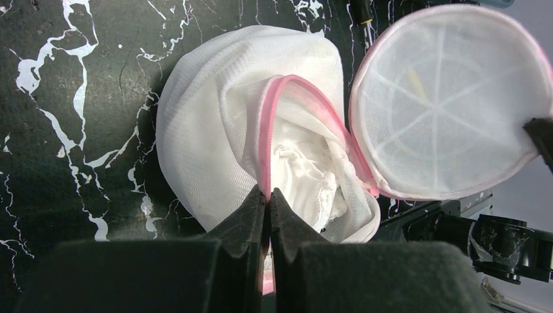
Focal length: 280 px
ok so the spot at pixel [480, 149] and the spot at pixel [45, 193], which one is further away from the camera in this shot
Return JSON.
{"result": "spot at pixel [480, 149]"}
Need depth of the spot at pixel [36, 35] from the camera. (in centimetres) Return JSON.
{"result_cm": 17}
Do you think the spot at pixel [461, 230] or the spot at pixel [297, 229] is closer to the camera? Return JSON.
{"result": "spot at pixel [297, 229]"}
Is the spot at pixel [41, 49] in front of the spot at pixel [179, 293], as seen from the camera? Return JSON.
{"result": false}
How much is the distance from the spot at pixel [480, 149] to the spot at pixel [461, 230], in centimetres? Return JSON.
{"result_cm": 28}
